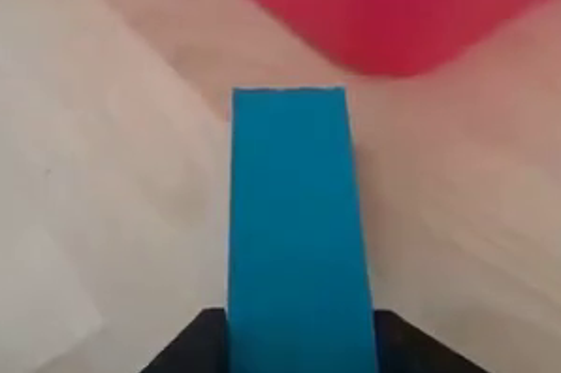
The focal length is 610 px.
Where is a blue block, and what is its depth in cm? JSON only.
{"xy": [300, 302], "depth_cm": 9.0}
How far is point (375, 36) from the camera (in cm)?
11.6
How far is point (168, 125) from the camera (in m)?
0.12
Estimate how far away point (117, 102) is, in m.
0.12
